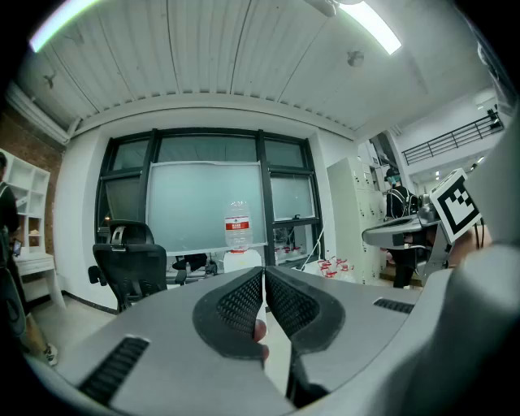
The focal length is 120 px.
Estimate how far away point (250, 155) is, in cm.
182.6
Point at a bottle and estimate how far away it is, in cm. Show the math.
Position in the image: (239, 231)
Edge pixels: (225, 227), (250, 227)
Size in pixels = 250 - 225 = 25 px
Actual size ~ 20.4 cm
Distance from the camera = focal length * actual size / size in pixels = 120 * 20.4 / 25 = 97.9 cm
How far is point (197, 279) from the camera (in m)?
1.308
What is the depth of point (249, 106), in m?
1.416
